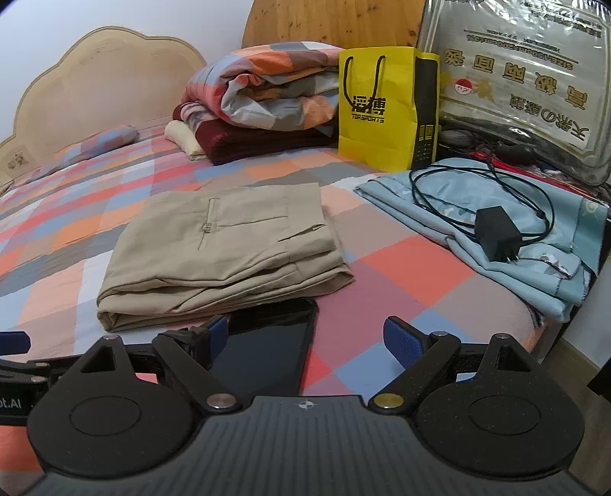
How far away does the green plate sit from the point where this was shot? not in frame
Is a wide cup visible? no
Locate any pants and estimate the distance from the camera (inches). column 225, row 252, 9.2 inches
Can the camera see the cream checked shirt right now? no
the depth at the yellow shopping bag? approx. 19.1 inches
